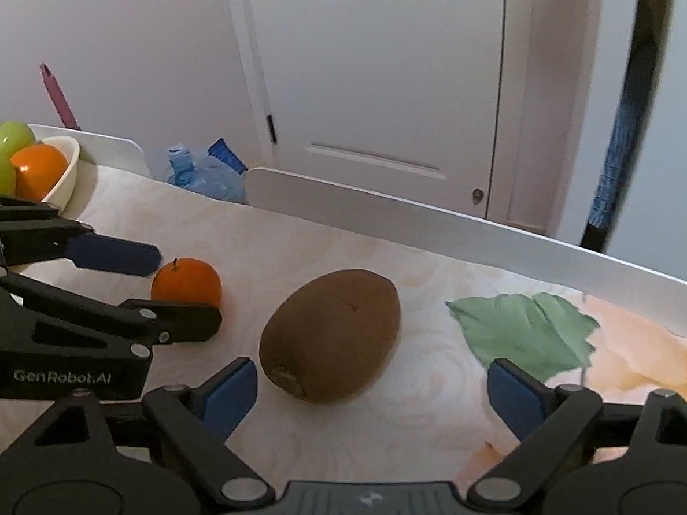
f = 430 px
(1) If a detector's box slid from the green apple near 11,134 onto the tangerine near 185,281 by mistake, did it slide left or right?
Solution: Right.
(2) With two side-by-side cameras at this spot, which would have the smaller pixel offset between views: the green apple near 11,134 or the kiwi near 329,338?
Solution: The green apple.
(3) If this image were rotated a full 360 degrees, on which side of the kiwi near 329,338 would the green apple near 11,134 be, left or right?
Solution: Left.
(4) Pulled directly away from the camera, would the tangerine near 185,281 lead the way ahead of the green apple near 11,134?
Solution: No.
